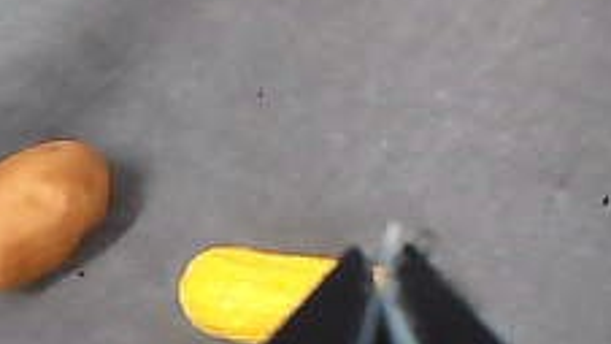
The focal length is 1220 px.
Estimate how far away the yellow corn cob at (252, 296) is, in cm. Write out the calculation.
Physical size ≈ 4.4 cm
Edges: (247, 343), (259, 249)
Size in pixels = √((259 - 247)² + (343 - 249)²) = 95 px
Depth = focal length · physical size / size in pixels = 1220 · 4.4 / 95 = 56.5 cm
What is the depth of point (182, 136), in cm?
69.8
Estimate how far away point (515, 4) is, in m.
0.707
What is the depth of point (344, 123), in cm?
67.7
